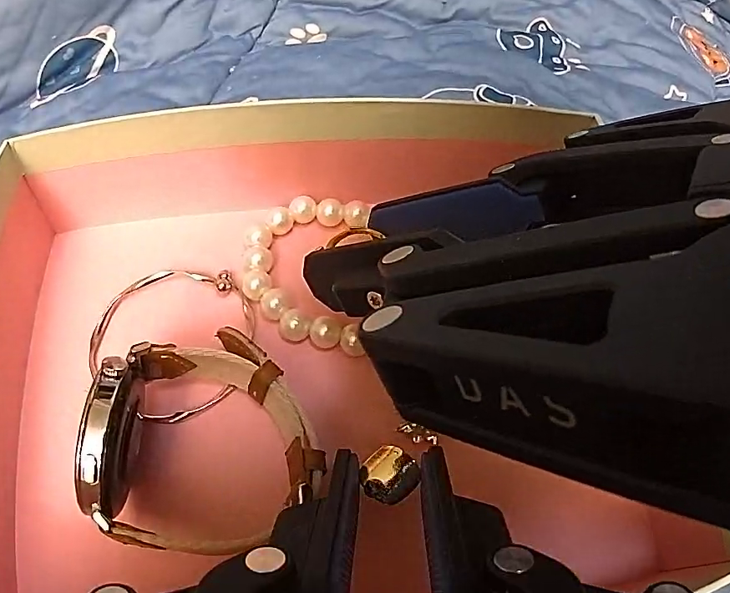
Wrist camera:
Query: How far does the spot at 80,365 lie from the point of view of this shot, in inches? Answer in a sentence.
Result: The estimated depth of the spot at 80,365 from the camera is 5.6 in.
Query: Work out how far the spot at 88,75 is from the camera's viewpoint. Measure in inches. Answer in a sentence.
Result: Looking through the camera, the spot at 88,75 is about 8.4 in away.
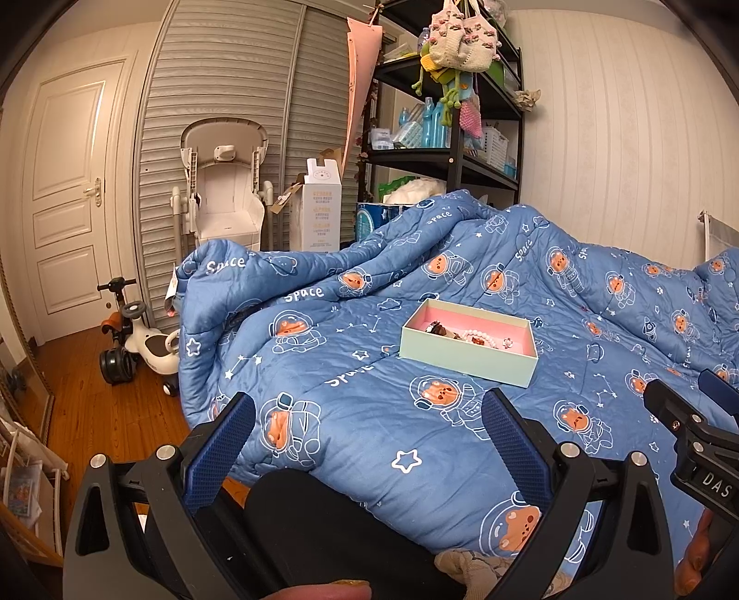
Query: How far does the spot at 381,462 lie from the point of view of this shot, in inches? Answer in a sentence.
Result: The estimated depth of the spot at 381,462 from the camera is 9.1 in.
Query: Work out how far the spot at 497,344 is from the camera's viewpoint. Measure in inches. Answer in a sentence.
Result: Looking through the camera, the spot at 497,344 is about 18.0 in away.
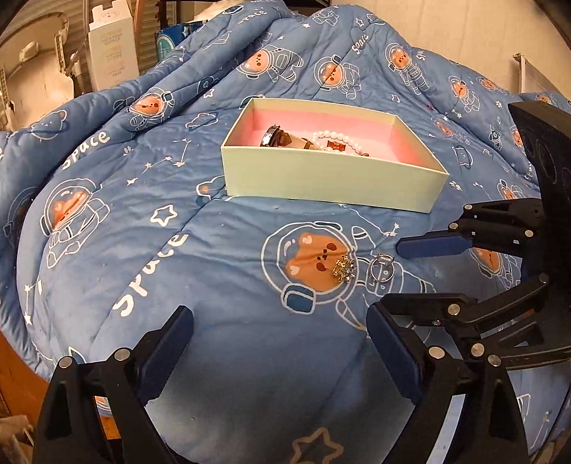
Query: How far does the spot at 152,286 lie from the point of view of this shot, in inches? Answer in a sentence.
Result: The estimated depth of the spot at 152,286 from the camera is 4.8 in.
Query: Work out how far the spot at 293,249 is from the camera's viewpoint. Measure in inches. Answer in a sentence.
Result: Looking through the camera, the spot at 293,249 is about 6.2 in away.
